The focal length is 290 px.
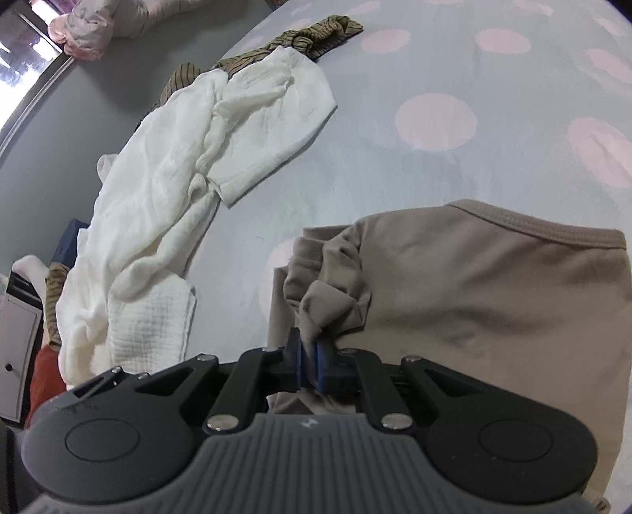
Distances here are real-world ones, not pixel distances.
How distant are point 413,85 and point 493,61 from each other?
0.096 m

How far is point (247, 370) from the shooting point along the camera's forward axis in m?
0.079

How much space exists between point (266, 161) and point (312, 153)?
0.043m

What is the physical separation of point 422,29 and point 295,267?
35.4cm

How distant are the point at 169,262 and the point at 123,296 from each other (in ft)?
0.183

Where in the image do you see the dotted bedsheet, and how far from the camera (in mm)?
(395, 169), 201 mm

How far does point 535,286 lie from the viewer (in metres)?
0.105

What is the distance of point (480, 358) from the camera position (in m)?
0.105

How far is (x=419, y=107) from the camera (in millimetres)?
214

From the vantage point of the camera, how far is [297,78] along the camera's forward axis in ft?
1.005

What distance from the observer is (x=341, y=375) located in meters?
0.086

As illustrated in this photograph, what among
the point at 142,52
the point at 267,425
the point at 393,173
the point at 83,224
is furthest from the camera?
the point at 142,52

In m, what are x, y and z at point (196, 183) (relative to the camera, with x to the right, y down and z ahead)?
(-0.107, -0.076, 0.260)

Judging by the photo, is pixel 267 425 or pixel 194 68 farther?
pixel 194 68

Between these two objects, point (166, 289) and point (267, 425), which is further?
point (166, 289)

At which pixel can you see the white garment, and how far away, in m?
(189,189), 0.260 m

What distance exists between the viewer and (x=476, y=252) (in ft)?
0.367

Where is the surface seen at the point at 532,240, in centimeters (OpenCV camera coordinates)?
(9.6, -1.0, 9.9)

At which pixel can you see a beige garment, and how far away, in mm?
(493, 292), 108 mm

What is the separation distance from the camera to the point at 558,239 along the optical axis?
0.308ft
